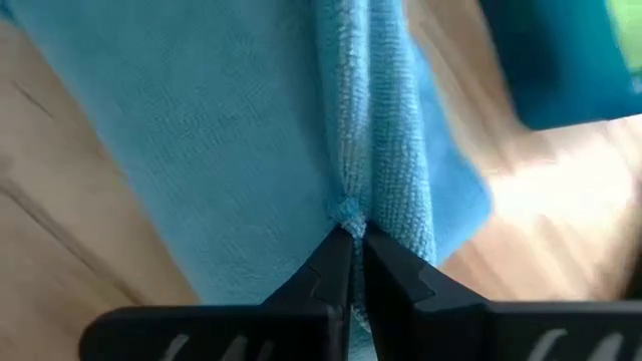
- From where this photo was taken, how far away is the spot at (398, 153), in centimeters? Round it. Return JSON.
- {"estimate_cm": 10}
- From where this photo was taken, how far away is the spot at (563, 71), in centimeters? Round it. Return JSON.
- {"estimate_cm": 20}
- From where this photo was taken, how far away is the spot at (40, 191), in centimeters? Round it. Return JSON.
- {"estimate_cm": 11}
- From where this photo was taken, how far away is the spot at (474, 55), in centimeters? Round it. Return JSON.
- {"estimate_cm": 22}
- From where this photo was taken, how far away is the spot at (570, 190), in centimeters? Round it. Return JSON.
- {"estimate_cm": 25}
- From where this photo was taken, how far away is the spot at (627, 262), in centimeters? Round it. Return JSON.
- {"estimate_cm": 27}
